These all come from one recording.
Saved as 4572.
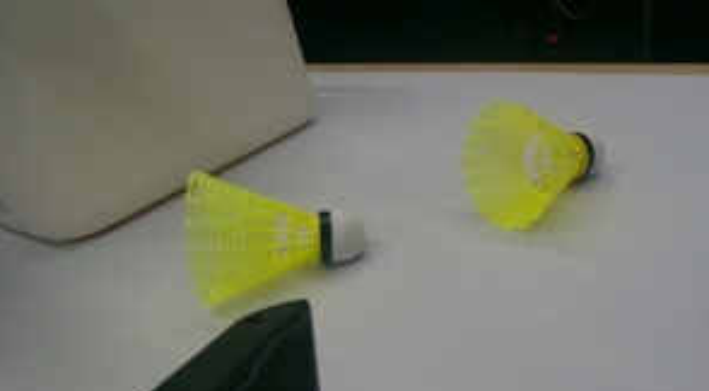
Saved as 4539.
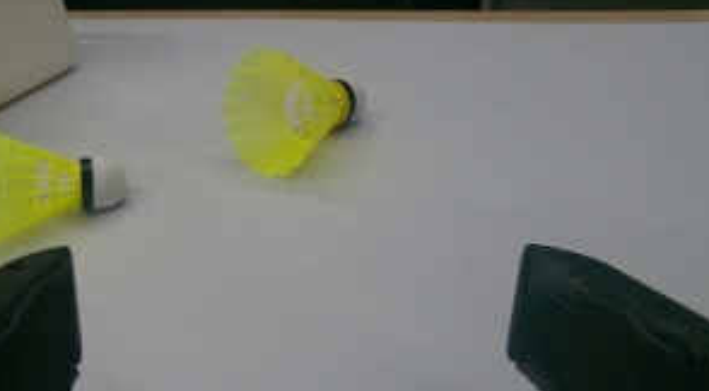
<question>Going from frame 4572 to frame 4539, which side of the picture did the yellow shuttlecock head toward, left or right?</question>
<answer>left</answer>
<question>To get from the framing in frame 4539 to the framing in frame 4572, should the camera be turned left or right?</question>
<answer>left</answer>
